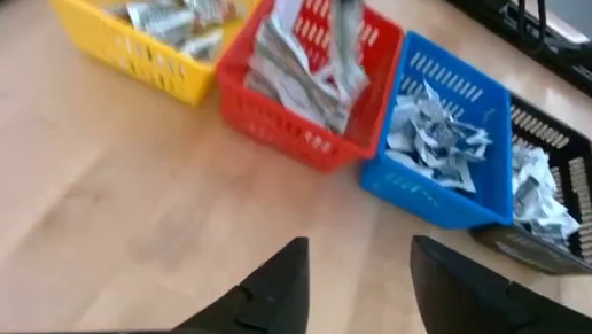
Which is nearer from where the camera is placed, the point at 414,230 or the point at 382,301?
the point at 382,301

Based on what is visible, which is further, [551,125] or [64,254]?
[551,125]

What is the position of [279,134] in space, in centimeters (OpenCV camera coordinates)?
(-1.1, -2.2, 26.0)

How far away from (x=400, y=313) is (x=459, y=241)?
90 millimetres

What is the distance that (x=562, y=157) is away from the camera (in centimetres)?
36.0

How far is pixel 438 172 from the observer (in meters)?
0.307

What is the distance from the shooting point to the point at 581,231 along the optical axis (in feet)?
1.003

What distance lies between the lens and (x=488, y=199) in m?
0.277

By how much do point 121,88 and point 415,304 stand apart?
25.6 centimetres

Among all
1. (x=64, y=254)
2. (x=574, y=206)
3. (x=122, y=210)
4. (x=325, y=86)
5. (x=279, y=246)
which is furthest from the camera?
(x=574, y=206)

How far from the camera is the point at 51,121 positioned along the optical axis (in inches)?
9.39

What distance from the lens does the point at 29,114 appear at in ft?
0.775

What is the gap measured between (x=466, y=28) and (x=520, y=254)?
1.049ft

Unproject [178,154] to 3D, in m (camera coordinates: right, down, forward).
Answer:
(-0.078, -0.008, 0.256)

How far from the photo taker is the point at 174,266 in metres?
0.220

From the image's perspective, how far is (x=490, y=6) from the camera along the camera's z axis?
48.7 centimetres

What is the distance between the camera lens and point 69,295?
196mm

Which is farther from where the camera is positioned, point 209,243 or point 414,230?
point 414,230

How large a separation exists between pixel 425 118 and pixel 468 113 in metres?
0.060

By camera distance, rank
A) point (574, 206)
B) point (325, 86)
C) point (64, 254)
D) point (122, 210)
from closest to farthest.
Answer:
point (64, 254) → point (122, 210) → point (325, 86) → point (574, 206)

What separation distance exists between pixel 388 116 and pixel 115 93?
188 mm

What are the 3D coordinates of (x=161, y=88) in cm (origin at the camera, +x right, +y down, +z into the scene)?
(-9.4, -5.4, 27.0)

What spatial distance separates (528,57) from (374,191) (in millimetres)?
382
